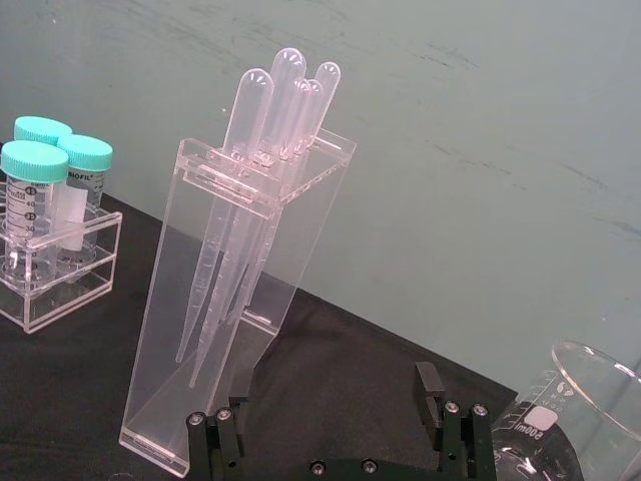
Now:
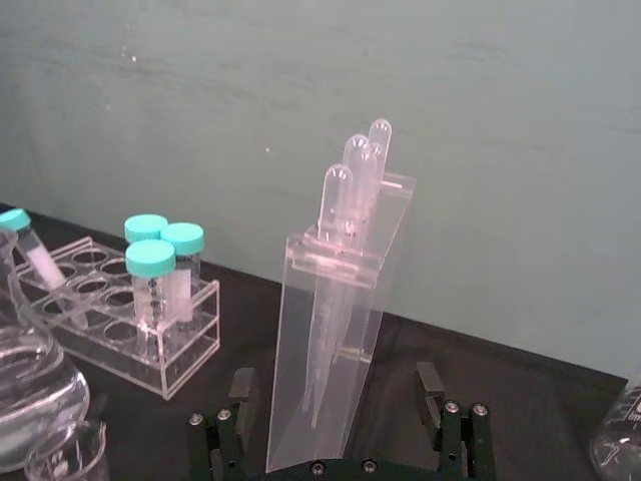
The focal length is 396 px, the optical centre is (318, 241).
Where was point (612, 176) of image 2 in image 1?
[547, 209]
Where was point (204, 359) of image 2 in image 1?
[88, 299]
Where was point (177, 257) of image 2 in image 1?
[72, 170]
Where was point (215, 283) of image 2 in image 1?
[118, 215]
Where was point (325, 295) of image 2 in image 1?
[218, 223]
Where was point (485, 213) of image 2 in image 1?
[426, 221]
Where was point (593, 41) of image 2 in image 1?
[555, 75]
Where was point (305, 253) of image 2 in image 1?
[202, 165]
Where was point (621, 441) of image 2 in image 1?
[503, 449]
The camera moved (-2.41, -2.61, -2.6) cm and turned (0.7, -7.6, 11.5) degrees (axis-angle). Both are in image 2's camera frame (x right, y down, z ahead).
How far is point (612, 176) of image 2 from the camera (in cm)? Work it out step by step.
Match in image 1: (547, 209)
Lens distortion: small
Without the rotation = (547, 209) rotated by (-0.7, 7.6, -11.5) degrees = (611, 157)
Parallax in y = 157 - 176 = -19 px
Pixels from centre = 157 - 241 = -84 px
Depth = (focal length · move down - pixels from centre · move ahead) / parallax = (396 · (-2.61) - (-84) · (-2.6)) / (-19) = (-1033.56 - 218.4) / (-19) = -1251.96 / (-19) = 65.9 cm
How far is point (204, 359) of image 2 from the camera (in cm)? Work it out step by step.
Match in image 1: (88, 299)
Lens distortion: small
Without the rotation = (88, 299) rotated by (-0.7, 7.6, -11.5) degrees = (168, 337)
Parallax in x = 168 - 204 = -36 px
Pixels from centre = 168 - 318 = -150 px
Depth = (focal length · move right - pixels from centre · move ahead) / parallax = (396 · (-2.41) - (-150) · (-2.6)) / (-36) = (-954.36 - 390) / (-36) = -1344.36 / (-36) = 37.3 cm
